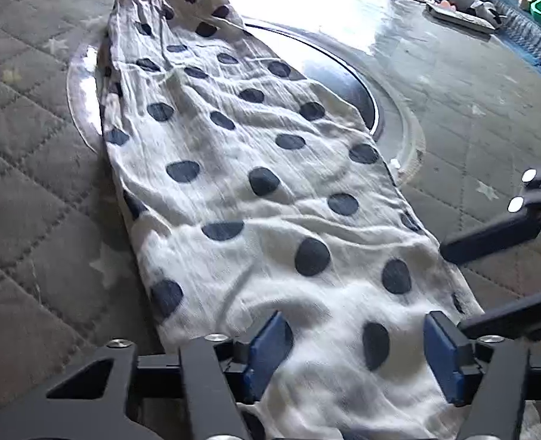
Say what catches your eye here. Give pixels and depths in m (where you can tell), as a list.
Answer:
- round glass turntable [394, 126]
- spotted garment [257, 174]: 0.246 m

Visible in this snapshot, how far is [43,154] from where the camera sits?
24.6cm

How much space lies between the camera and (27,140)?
249 millimetres

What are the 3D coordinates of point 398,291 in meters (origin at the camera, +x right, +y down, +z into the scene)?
(0.061, 0.035, 0.208)

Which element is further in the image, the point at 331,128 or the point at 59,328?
the point at 331,128

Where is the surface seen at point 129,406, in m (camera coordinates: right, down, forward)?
(-0.028, 0.034, 0.076)

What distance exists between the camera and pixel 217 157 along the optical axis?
250 mm

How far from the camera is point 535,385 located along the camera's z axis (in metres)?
0.08

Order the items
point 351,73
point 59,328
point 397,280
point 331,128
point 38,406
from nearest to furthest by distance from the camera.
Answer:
point 38,406 < point 59,328 < point 397,280 < point 331,128 < point 351,73

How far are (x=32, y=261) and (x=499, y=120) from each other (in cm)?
47.4

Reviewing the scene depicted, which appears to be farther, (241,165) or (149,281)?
(241,165)

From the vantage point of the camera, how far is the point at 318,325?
0.584 ft

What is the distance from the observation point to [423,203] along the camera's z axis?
30.1 centimetres

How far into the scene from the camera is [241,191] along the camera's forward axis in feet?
0.77

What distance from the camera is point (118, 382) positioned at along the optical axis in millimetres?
80

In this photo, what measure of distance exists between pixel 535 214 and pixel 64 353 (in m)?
0.23

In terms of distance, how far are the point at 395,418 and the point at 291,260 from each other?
8.8 cm

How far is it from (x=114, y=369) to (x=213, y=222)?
0.14 metres
